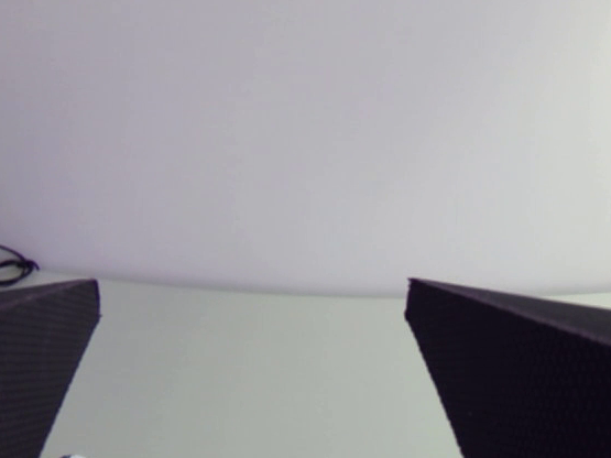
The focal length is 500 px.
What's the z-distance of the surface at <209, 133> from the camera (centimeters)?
78.1

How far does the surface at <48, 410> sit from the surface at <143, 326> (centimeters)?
66.8

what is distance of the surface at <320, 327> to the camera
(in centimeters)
76.6

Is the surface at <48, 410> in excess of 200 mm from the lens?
No.

